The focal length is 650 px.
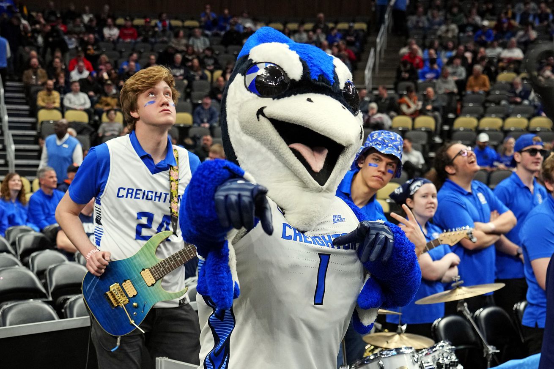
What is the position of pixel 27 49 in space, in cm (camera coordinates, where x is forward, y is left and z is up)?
(1427, 545, 294)

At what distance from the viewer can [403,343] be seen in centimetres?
352

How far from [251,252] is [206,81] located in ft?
40.7

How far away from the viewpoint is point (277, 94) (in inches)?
69.9

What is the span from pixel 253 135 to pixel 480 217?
325cm

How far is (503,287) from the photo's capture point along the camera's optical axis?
16.6 feet

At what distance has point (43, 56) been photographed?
48.1 ft

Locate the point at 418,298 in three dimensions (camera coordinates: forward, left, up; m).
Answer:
(4.17, -0.90, -0.72)

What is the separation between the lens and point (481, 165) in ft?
34.8

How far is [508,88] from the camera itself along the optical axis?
13.8 m

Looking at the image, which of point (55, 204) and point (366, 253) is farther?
point (55, 204)

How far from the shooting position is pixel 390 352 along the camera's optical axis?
280cm

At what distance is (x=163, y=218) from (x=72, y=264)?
89.7 inches

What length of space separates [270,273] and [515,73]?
14.1 metres

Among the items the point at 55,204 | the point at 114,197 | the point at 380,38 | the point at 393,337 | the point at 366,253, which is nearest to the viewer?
the point at 366,253

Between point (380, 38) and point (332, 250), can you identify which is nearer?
point (332, 250)

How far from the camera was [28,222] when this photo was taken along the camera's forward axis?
24.9 feet

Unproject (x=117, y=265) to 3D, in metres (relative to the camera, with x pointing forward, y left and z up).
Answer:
(2.77, 0.67, -0.34)

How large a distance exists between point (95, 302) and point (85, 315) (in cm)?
135

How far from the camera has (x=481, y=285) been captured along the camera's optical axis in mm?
3971

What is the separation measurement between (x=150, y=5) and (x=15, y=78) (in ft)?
22.6

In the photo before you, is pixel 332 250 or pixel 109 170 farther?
pixel 109 170

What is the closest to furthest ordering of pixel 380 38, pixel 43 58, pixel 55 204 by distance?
pixel 55 204 → pixel 43 58 → pixel 380 38
